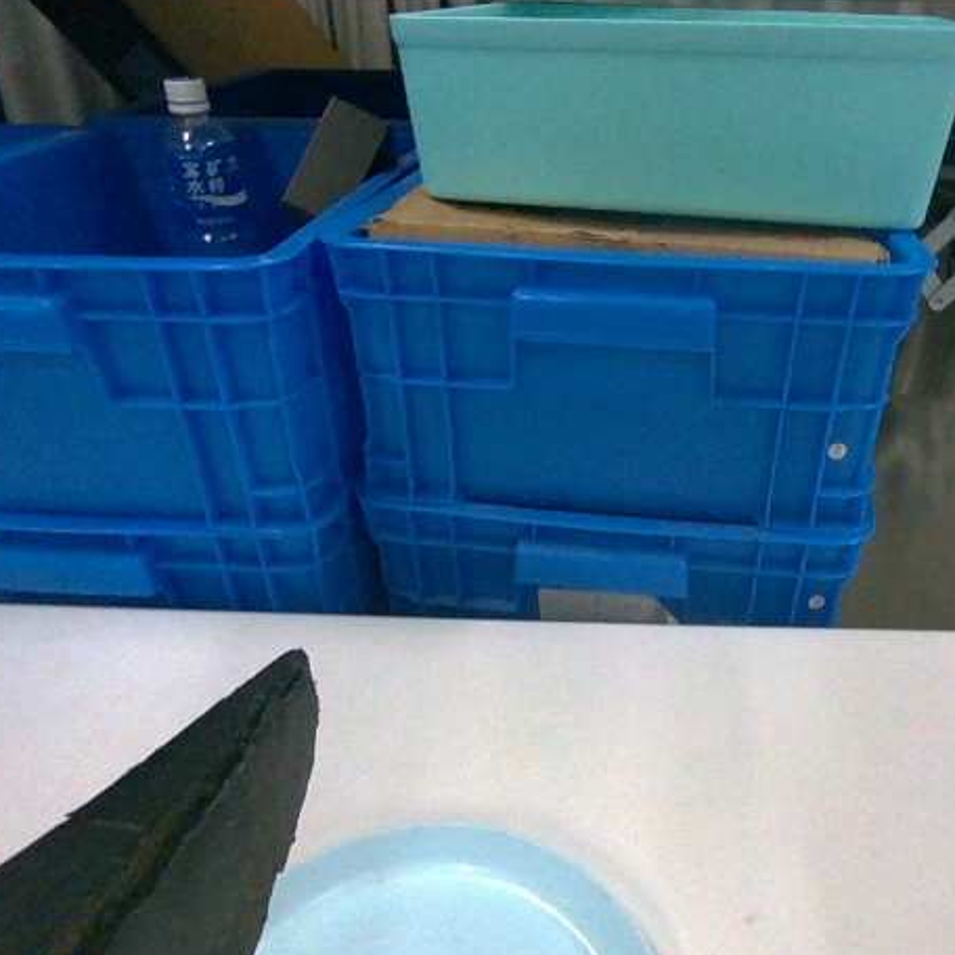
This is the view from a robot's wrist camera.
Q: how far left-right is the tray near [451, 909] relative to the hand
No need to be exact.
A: Around 7 centimeters left.
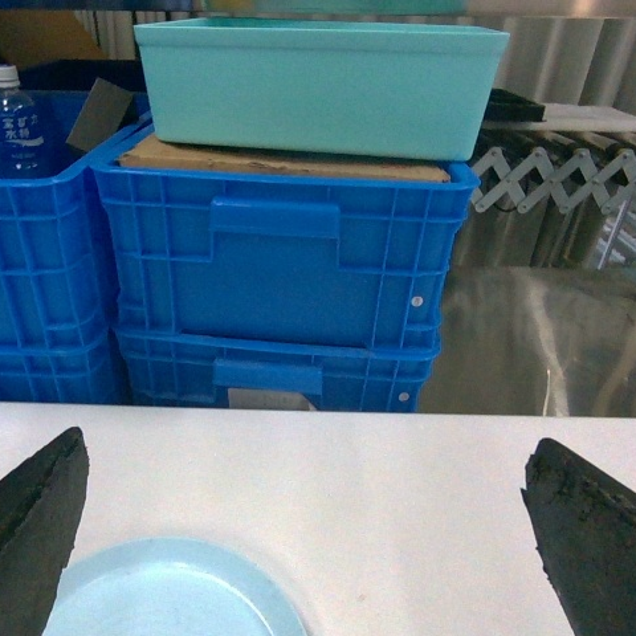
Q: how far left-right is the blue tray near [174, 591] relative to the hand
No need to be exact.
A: Around 7 centimeters left.
